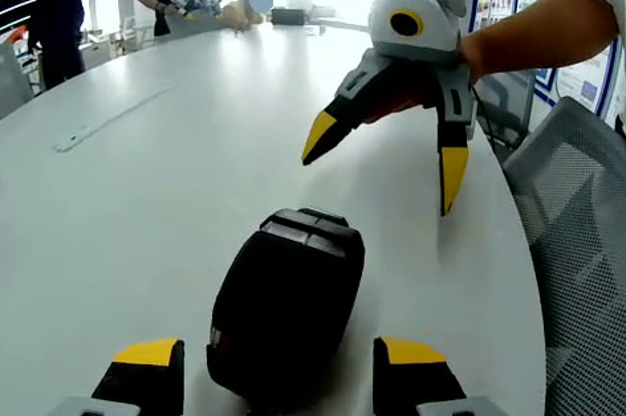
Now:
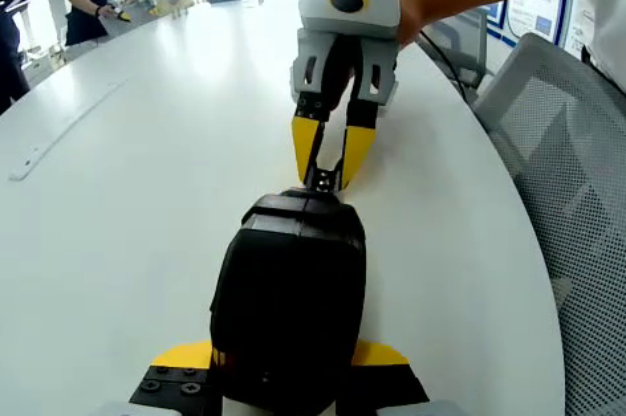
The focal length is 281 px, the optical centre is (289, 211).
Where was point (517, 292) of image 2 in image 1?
[511, 346]
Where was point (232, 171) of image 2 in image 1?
[266, 186]
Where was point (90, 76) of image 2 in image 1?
[148, 70]
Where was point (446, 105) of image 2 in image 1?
[476, 157]
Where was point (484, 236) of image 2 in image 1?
[489, 288]
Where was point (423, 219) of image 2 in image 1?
[433, 262]
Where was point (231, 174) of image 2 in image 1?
[264, 188]
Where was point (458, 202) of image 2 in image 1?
[470, 251]
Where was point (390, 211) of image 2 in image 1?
[403, 249]
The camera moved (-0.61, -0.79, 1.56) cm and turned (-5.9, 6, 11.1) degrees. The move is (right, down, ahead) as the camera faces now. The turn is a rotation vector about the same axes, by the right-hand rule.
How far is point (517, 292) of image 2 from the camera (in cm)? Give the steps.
Same point in image 1: (511, 346)
Lens distortion: too large to triangulate
Depth ≈ 15.1 cm
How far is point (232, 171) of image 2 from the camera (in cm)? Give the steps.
Same point in image 1: (266, 186)
Lens distortion: small
Corrected for the turn = (266, 186) rotated by (5.9, -6, -11.1) degrees = (228, 164)
Shift in y = 164 − 171 = -7 px, too small to triangulate
Depth ≈ 23.8 cm
